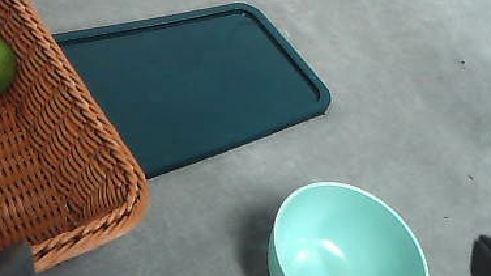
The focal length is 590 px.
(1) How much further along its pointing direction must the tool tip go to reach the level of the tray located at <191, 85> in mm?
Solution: Looks like 419 millimeters.
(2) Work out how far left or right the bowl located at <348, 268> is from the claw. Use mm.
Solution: It comes to 73 millimeters right.
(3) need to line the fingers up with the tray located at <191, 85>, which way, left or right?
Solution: My answer: left.
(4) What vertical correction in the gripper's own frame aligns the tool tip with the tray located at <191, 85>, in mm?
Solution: The up/down offset of the tray located at <191, 85> from the tool axis, in gripper coordinates, is 97 millimeters down.
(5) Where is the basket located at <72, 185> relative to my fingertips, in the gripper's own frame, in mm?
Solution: It's 128 millimeters left, 120 millimeters down and 265 millimeters forward.
